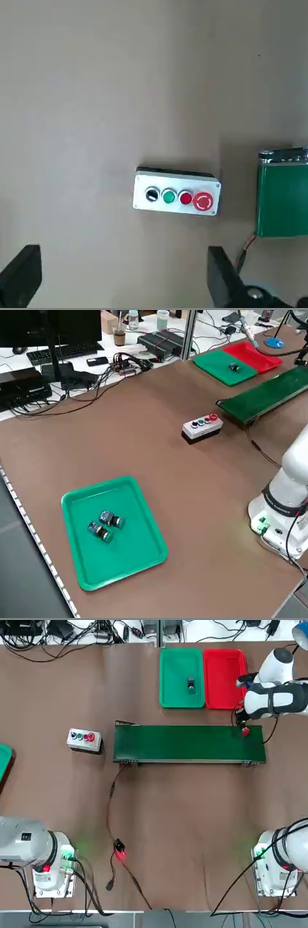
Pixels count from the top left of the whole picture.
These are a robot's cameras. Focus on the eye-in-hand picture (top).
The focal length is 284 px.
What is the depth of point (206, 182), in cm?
55.8
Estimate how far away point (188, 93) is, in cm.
58.6
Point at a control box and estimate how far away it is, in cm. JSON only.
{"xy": [176, 193], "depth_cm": 55.7}
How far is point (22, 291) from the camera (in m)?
0.119
